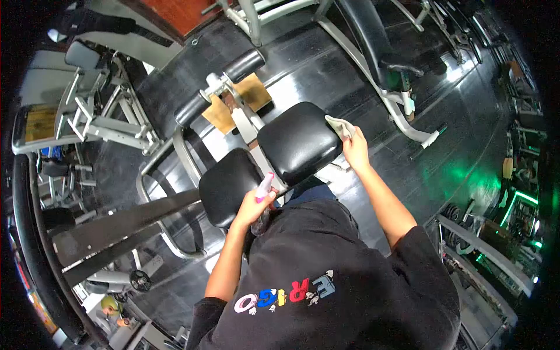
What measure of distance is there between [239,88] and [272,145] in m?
0.64

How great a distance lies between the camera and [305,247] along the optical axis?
0.983ft

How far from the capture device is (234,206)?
0.58 metres

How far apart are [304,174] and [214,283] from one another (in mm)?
389

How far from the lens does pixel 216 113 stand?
1037mm

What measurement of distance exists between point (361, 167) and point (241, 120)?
1.822 ft

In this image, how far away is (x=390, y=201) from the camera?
346 mm

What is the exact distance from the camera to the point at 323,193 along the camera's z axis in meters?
0.61

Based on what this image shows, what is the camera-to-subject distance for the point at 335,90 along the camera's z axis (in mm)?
1186

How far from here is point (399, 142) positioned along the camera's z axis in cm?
115.3

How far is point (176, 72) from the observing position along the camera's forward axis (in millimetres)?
1244

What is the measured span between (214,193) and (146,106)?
4.729ft

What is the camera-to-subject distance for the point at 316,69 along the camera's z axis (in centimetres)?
115.6

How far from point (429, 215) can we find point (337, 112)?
1.29 metres

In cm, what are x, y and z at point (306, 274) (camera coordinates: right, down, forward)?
(4.0, 13.0, 23.2)

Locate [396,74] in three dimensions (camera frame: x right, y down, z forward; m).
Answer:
(0.767, -0.710, 0.806)

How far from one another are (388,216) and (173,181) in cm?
155.0

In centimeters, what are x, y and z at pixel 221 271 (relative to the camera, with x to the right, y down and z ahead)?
(-13.7, 21.2, 37.9)
